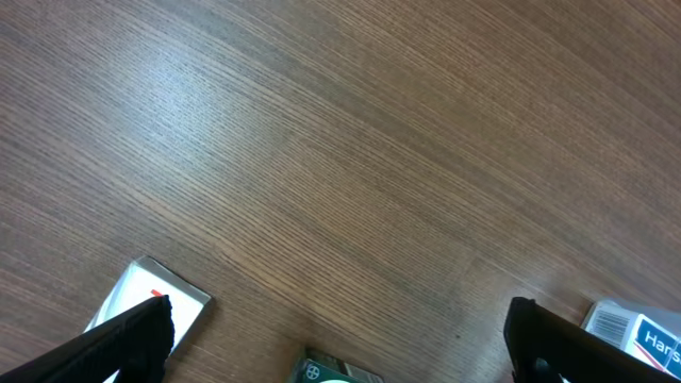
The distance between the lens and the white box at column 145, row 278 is 199 millimetres.
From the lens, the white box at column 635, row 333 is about 231 millimetres away.
